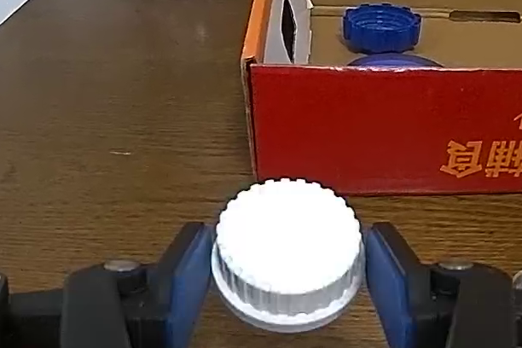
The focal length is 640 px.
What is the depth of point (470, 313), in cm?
8.8
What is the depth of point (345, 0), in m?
0.49
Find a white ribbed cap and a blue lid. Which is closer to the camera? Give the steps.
White ribbed cap: at (287, 241), depth ≈ 15.0 cm
Blue lid: at (372, 30), depth ≈ 42.3 cm
Compare the depths: 15.0 < 42.3
Closer: white ribbed cap
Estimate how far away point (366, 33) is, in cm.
42.6
